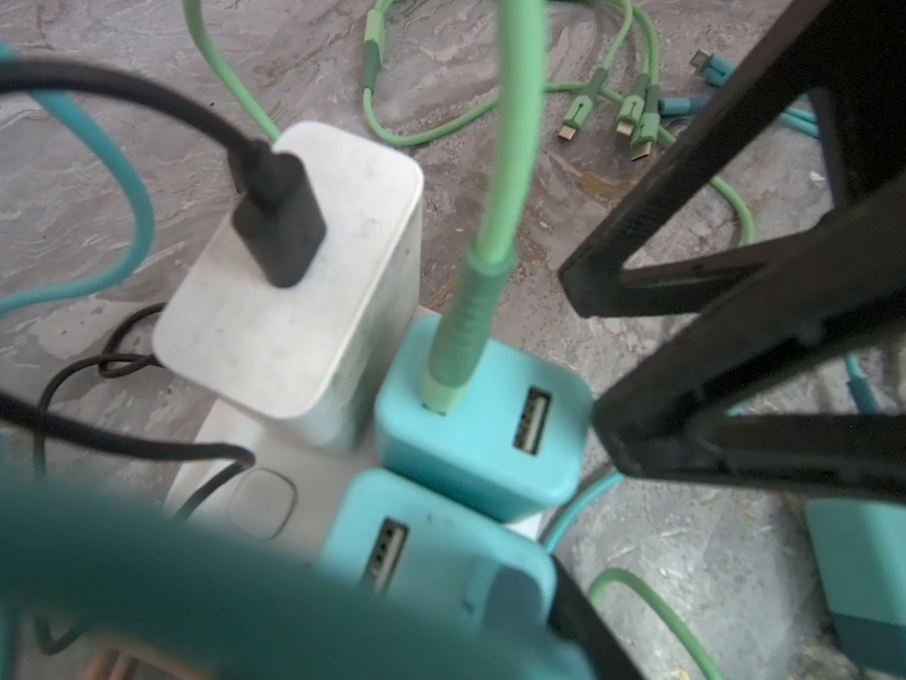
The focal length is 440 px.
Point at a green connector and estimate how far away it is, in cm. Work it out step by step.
Position in the image: (584, 104)
Edge pixels: (563, 138), (605, 68)
Size in the image = √((605 - 563)² + (138 - 68)²) = 82 px
True size ≈ 3.8 cm
Depth = focal length × true size / size in the image = 440 × 3.8 / 82 = 20.4 cm
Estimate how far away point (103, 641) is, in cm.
12.9
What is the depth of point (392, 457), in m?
0.088
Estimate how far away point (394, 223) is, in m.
0.083
